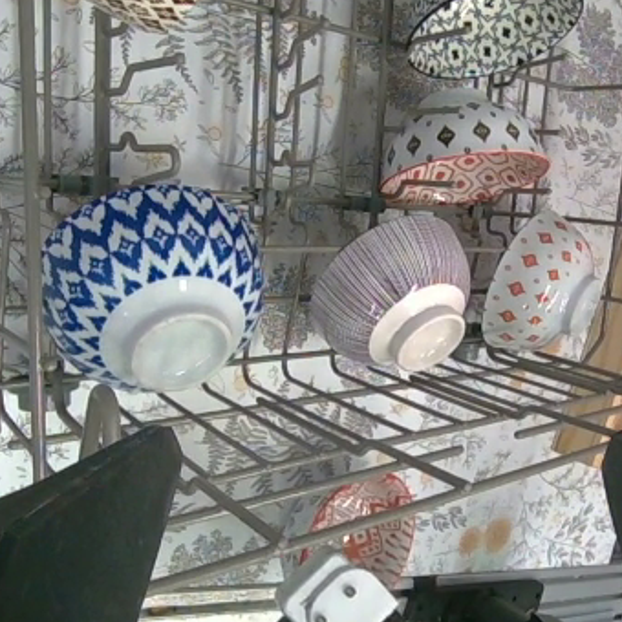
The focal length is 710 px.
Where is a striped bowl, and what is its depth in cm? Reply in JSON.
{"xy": [390, 295], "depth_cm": 42.0}
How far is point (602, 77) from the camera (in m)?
0.678
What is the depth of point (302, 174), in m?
0.491
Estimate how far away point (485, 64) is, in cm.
48.4
